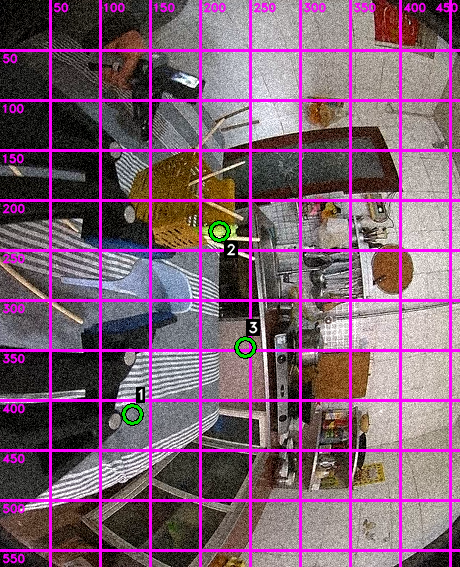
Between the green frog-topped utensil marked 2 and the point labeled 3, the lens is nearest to the green frog-topped utensil marked 2.
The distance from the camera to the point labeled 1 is 277 millimeters.
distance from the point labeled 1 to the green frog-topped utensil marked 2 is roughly 317 millimeters
